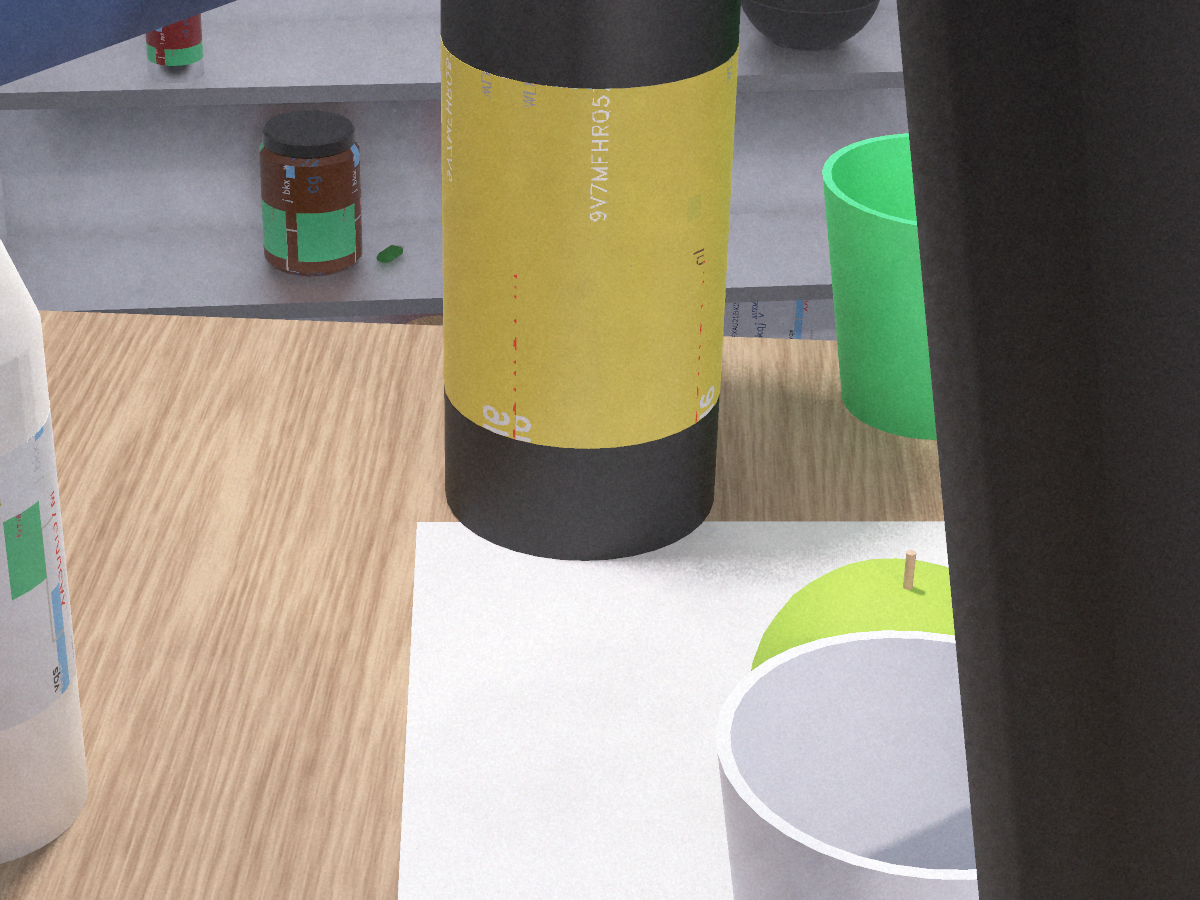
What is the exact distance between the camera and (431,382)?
0.841 m

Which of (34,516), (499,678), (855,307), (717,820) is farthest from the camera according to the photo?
(855,307)

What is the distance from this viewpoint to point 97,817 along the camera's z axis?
622 mm

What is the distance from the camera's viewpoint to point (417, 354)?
0.860 metres

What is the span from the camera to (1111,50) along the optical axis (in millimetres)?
219

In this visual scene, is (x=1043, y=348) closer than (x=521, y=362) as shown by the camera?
Yes

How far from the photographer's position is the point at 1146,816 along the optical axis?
250mm

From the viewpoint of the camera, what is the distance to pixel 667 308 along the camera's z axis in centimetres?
70.4

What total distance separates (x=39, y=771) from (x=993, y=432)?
0.406 metres

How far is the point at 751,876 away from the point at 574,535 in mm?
253

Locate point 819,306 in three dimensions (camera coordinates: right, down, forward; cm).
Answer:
(20.5, -13.4, 221.3)

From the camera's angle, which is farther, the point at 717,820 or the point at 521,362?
the point at 521,362

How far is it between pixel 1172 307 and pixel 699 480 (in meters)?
0.524

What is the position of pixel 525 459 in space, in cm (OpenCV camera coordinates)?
(-2.3, 0.3, 72.5)

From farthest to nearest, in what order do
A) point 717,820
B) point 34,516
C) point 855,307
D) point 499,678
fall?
point 855,307
point 499,678
point 717,820
point 34,516

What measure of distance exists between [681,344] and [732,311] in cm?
151.6

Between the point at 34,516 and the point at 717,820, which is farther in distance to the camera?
the point at 717,820

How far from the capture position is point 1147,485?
0.770ft

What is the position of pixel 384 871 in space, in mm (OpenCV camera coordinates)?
(-55, 108, 606)

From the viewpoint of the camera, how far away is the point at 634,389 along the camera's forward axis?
712 millimetres

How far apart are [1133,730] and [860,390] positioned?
0.573 m

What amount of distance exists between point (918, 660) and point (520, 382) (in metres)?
0.212

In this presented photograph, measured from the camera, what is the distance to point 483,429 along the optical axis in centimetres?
72.9
